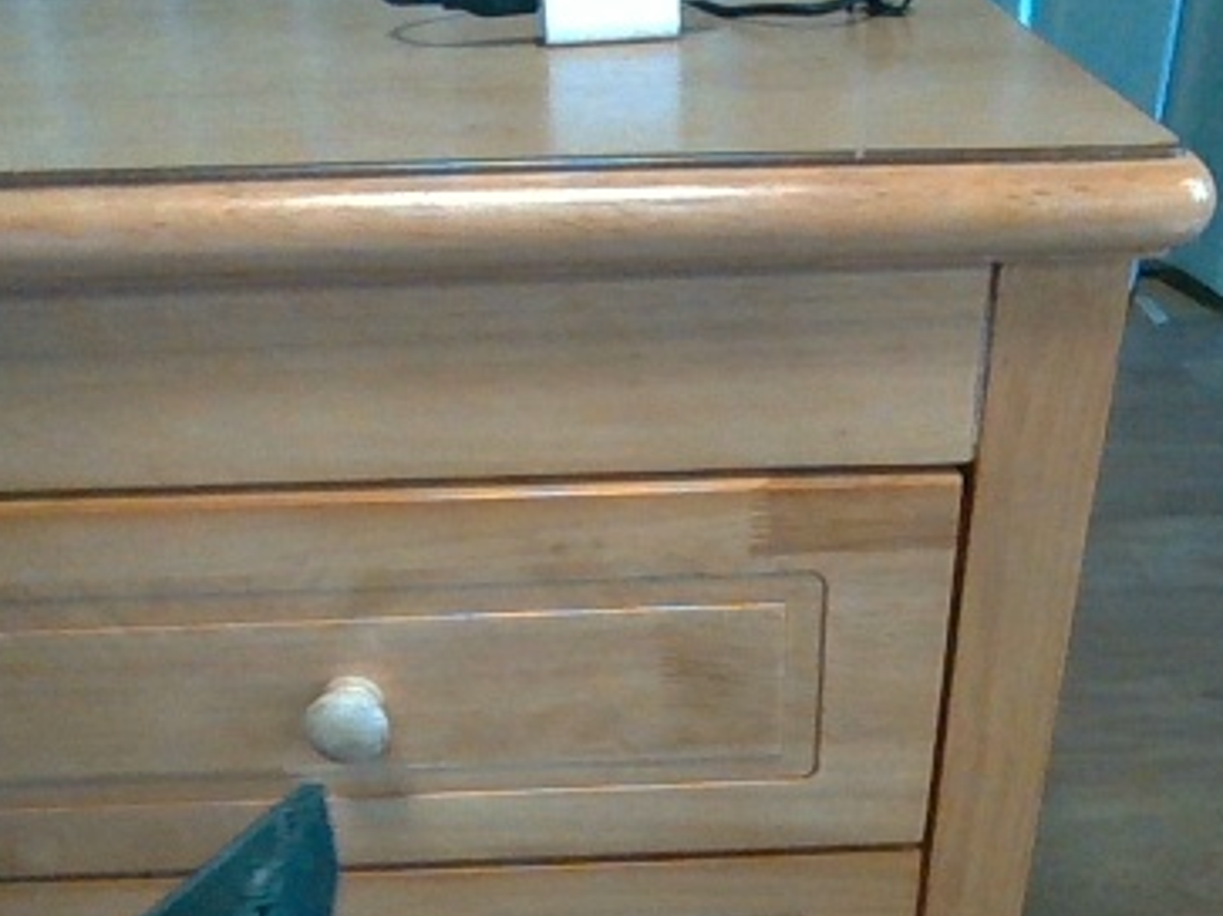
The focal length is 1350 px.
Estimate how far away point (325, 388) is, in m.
0.36
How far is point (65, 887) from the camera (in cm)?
45.6
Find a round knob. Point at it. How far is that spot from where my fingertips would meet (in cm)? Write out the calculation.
Where the fingertips would meet: at (784, 819), depth ~ 10.0 cm
Round knob: at (352, 729), depth ~ 39.8 cm
Ahead = object depth - fingertip depth = 39.8 - 10.0 = 29.8 cm
Right of the fingertips ~ -10.5 cm
Down from the fingertips ~ 4.0 cm
Total distance = sqrt(ahead**2 + right**2 + down**2) = sqrt(29.8**2 + (-10.5)**2 + 4.0**2) = 31.8 cm
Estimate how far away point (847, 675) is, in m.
0.42
